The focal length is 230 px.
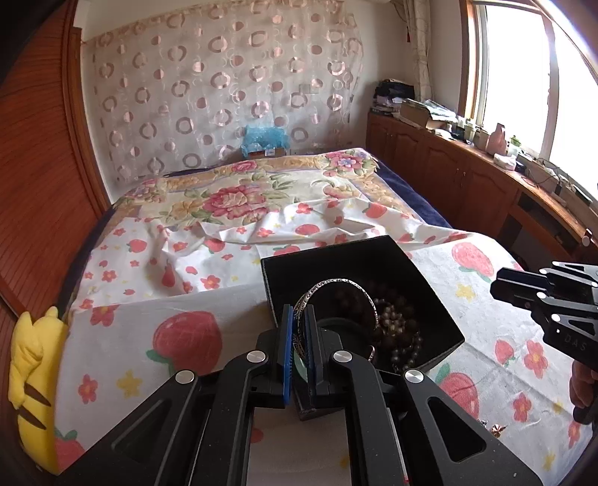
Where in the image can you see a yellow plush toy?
(31, 378)

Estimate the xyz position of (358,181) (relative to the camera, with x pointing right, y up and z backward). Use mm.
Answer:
(296, 362, -1071)

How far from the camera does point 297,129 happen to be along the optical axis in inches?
69.22

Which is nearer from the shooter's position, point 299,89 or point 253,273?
point 253,273

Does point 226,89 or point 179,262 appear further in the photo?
point 226,89

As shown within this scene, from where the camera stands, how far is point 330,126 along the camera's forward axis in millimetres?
1776

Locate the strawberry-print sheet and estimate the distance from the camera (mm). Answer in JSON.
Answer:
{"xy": [157, 261], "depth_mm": 632}

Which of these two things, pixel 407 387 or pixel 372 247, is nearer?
pixel 407 387

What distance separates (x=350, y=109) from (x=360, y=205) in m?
1.50

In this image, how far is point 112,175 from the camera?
1.44 metres

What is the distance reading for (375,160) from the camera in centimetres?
118.0

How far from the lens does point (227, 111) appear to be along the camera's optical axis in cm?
150.9

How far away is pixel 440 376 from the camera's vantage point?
6.27 inches

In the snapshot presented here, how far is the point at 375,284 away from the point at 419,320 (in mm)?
62

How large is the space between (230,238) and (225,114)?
138.2 cm

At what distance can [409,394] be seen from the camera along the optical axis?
0.188 ft

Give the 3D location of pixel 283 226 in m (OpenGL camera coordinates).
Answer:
(-0.053, 0.093, -0.771)

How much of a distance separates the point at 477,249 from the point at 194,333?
1.329 ft

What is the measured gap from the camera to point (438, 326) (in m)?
0.15

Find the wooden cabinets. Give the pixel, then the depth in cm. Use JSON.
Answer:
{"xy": [448, 175], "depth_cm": 118.6}
